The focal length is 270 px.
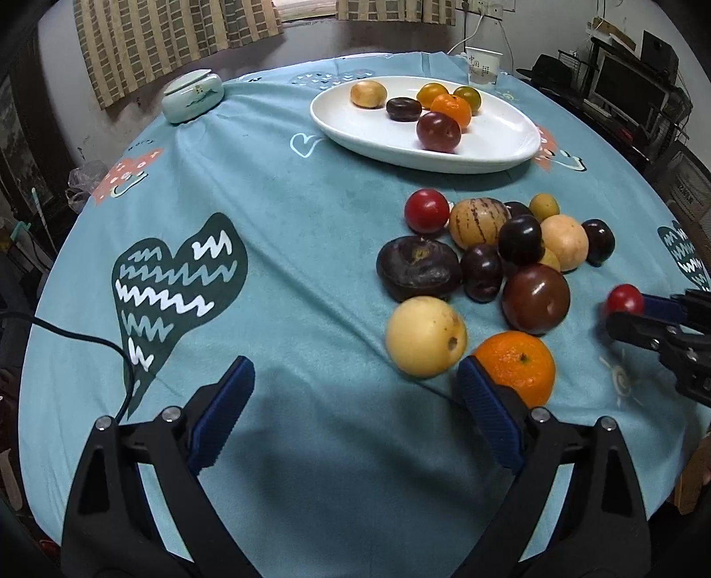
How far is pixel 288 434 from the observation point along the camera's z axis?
115mm

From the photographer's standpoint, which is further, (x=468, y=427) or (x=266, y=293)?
(x=266, y=293)

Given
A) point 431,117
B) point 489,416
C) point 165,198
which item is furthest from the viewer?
point 165,198

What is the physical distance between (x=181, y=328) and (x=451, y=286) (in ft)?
0.54

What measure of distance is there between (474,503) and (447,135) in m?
0.26

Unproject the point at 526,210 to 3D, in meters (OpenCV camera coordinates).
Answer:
(0.123, -0.051, 0.164)

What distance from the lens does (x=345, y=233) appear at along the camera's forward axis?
186 mm

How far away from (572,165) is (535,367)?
29.4 centimetres

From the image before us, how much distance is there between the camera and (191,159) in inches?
10.45

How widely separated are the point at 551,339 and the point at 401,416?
0.10m

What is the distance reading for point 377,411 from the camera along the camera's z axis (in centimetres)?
12.0

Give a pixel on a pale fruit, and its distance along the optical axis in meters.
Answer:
(424, 335), 0.108 meters

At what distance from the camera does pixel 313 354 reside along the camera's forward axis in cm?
13.8

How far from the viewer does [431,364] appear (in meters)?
0.11

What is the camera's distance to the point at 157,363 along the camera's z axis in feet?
0.45

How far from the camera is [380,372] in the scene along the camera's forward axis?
0.430ft

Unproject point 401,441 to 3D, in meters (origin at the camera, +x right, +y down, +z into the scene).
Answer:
(0.021, 0.074, 0.110)

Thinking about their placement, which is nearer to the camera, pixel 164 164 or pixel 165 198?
pixel 165 198
